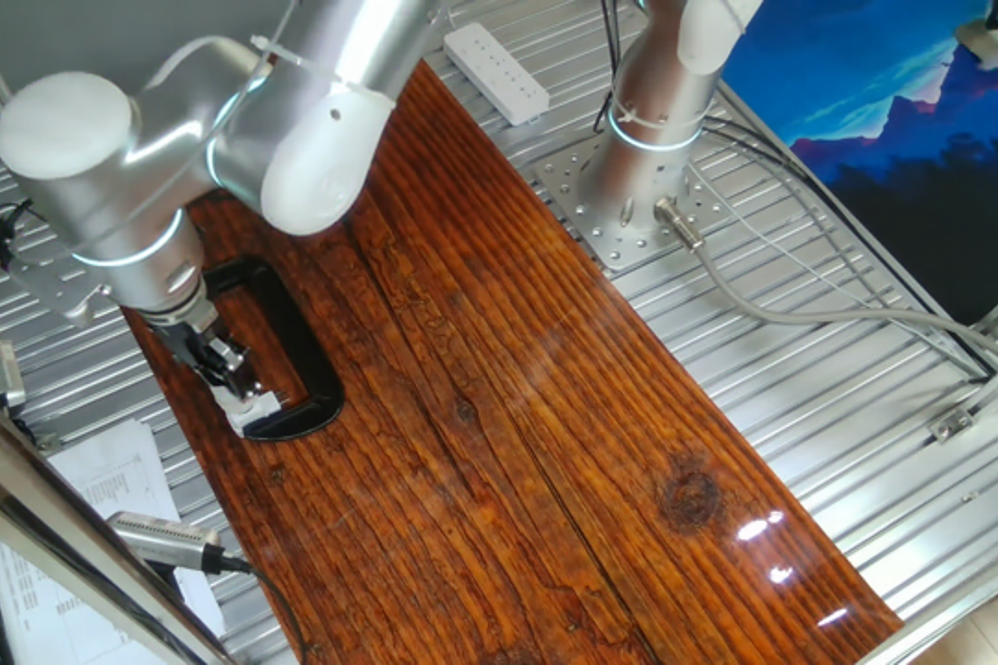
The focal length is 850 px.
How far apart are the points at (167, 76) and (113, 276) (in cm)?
17.4
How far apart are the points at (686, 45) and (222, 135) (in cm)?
56.8
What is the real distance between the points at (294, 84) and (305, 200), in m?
0.08
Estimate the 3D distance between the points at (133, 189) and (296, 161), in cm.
12.8
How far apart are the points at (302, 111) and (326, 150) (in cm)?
3.2
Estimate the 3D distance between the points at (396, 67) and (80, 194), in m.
0.24
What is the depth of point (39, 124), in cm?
55.3
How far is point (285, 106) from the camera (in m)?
0.61
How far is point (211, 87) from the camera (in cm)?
62.3
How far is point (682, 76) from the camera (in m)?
1.00
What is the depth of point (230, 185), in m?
0.65
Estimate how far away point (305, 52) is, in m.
0.61
